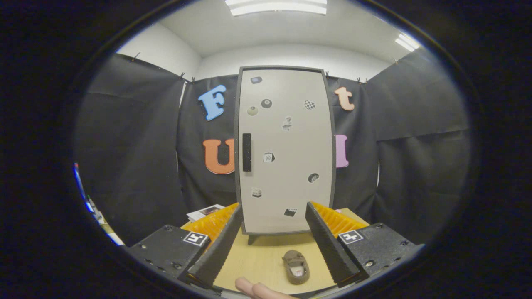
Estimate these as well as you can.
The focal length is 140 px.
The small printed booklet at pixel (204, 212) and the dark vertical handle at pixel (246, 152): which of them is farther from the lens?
The small printed booklet is further.
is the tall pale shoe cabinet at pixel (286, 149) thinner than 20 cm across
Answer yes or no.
no
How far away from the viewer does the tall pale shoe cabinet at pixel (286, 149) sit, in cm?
I'd estimate 46.8 cm.
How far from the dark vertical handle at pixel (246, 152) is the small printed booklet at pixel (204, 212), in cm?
Roughly 52.7 cm.
